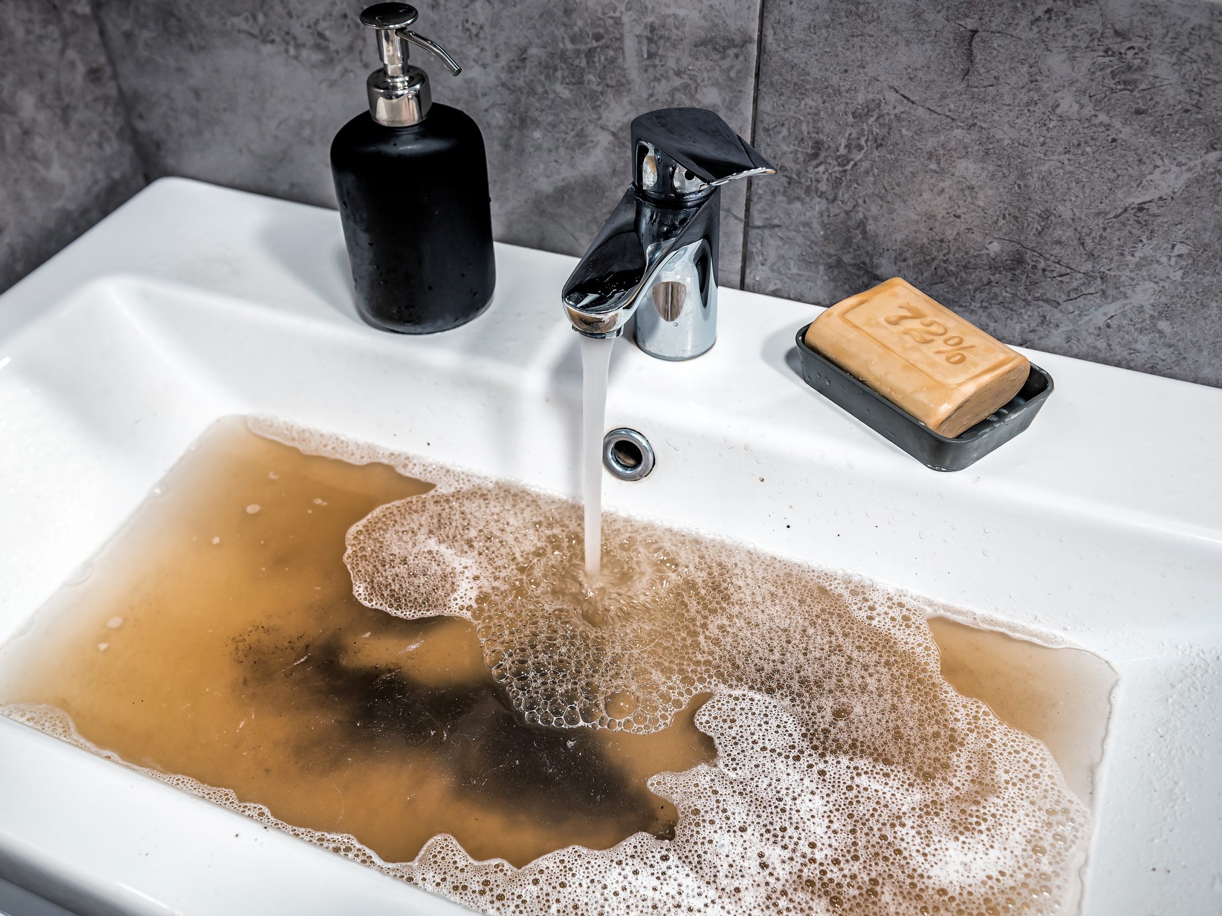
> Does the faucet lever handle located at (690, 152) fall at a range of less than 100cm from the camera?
Yes.
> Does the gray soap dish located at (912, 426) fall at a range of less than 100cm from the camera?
Yes.
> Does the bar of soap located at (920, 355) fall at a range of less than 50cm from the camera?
No.
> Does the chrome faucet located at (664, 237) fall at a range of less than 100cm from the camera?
Yes.
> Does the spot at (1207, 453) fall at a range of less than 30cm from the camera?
No.
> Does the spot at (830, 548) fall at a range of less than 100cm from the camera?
Yes.
